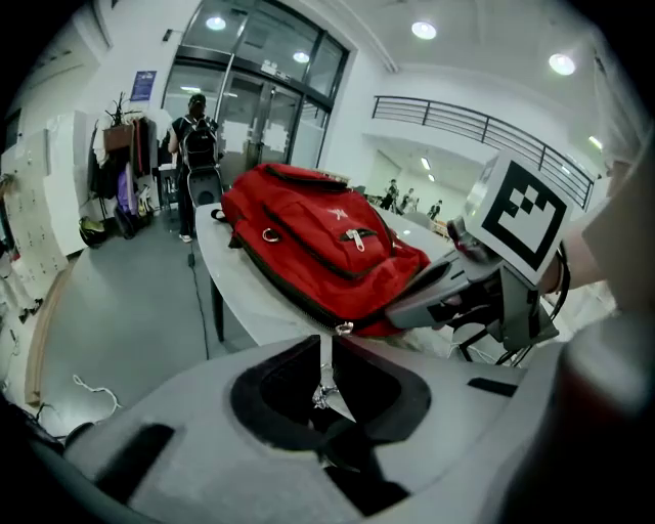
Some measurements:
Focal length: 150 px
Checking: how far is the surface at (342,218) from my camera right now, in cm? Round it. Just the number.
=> 26
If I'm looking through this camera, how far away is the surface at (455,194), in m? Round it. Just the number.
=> 3.76
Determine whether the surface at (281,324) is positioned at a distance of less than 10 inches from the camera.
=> Yep
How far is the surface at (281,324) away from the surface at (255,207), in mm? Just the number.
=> 204
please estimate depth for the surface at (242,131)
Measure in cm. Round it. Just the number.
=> 206
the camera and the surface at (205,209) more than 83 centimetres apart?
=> Nope
